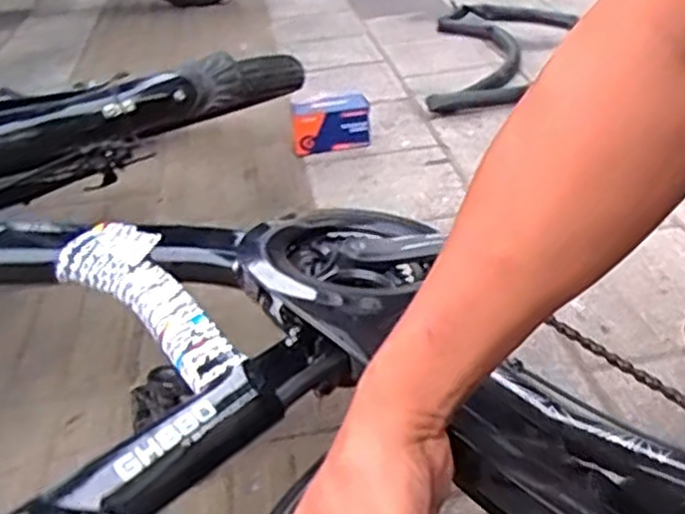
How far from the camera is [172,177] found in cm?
137.6

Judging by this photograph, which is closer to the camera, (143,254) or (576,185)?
(576,185)

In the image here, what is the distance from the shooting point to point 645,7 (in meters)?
0.321

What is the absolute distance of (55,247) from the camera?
2.445 ft

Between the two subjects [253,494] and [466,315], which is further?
[253,494]

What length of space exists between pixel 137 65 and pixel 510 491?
5.941ft

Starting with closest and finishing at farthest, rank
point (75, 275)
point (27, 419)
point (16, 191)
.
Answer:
point (75, 275) → point (27, 419) → point (16, 191)

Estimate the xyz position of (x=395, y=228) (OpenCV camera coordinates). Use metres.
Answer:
(0.050, -0.027, 0.707)

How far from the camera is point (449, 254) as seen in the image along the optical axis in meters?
0.395

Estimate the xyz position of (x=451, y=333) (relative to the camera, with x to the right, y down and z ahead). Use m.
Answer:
(0.057, 0.040, 0.394)

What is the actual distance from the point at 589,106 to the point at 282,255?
0.394 m

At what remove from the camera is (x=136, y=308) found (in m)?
0.690

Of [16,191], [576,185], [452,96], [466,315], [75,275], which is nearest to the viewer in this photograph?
[576,185]

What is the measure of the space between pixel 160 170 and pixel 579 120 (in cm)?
110.1

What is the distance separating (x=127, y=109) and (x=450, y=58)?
3.380 ft

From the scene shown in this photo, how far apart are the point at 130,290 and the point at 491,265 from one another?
1.359ft

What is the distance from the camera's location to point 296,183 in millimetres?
1288

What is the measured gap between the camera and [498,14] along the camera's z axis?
193.7cm

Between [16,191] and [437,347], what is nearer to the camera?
[437,347]

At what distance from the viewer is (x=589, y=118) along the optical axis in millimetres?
343

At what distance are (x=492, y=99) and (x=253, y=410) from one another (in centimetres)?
104.4

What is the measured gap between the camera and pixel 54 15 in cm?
231.5

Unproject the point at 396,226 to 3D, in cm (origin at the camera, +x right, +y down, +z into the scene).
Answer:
(5.1, -2.9, 71.2)
